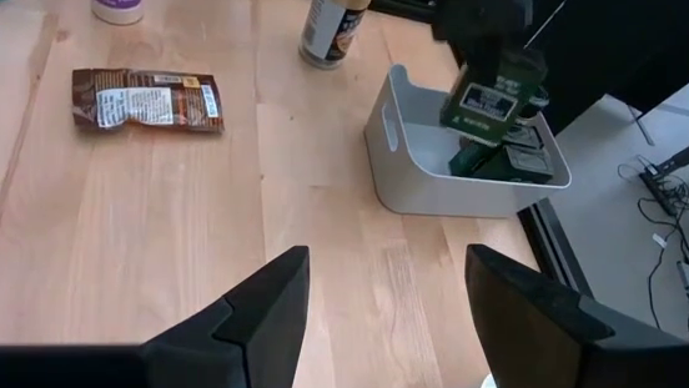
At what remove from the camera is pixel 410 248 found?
0.398m

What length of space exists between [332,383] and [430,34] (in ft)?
1.687

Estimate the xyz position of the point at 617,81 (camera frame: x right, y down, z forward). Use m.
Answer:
(1.176, -0.484, 1.708)

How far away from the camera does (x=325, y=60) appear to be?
1.552ft

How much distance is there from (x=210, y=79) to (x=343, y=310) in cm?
26.2

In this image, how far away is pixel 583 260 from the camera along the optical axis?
175.1cm

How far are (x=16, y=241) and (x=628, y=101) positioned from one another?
10.297 feet

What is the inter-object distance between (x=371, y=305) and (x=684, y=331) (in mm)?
2060

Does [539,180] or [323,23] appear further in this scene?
[323,23]

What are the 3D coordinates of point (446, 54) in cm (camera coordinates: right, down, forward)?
(15.3, -21.0, 60.2)

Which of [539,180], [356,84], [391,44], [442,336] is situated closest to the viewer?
[442,336]

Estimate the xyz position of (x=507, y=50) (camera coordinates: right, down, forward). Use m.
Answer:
(0.130, -0.114, 0.318)

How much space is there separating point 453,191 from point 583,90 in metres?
1.719

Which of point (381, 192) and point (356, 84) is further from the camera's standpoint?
point (356, 84)

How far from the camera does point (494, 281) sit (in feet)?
0.283

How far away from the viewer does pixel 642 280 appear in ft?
5.924

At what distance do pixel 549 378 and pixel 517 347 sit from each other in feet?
0.033

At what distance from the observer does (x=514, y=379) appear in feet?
0.262

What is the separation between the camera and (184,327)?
0.062 m

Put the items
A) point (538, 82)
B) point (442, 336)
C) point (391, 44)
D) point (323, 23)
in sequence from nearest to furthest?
point (538, 82)
point (442, 336)
point (323, 23)
point (391, 44)

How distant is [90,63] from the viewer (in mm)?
380

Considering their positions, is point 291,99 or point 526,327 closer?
point 526,327

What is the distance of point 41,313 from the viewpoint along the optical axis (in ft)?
0.884
